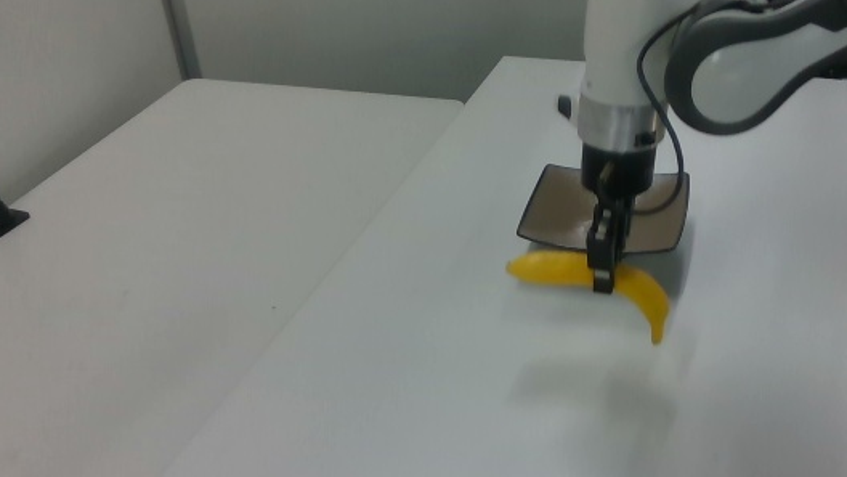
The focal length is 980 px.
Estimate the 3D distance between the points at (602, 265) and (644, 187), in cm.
9.4
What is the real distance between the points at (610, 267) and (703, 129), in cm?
21.0
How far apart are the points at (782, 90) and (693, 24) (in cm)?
9.7
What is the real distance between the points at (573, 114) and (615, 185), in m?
0.085
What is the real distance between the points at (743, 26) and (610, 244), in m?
0.264
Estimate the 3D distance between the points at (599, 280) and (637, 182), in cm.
12.7
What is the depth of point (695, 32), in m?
0.831
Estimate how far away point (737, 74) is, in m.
0.810
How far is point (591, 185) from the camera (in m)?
1.004
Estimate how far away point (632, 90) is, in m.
0.926
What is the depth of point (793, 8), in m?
0.799
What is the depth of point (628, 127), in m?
0.945
